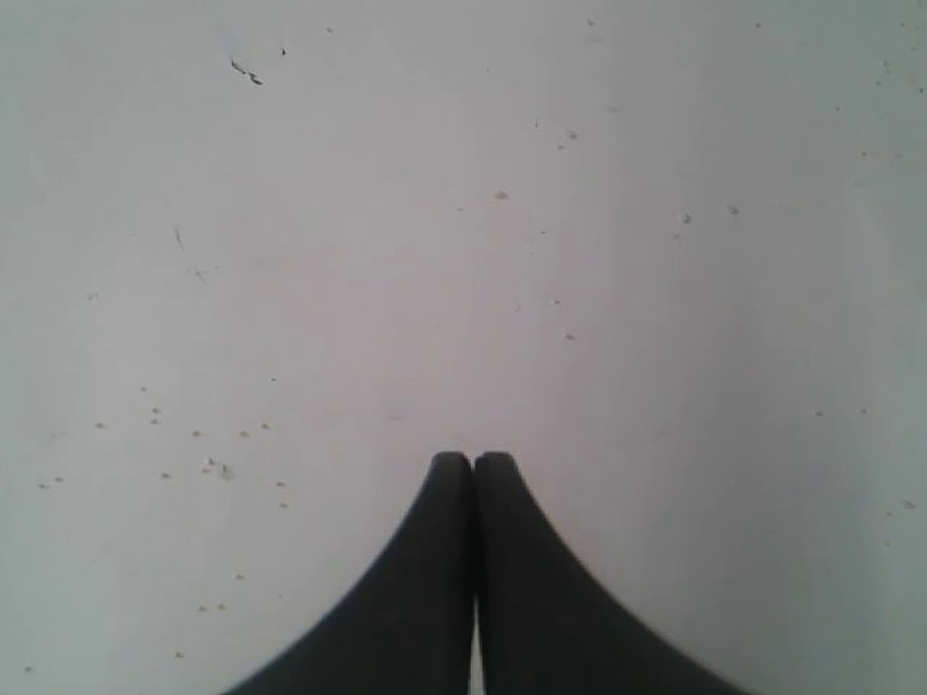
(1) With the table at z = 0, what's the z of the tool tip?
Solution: around 14 cm
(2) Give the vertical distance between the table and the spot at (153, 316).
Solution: around 0 cm
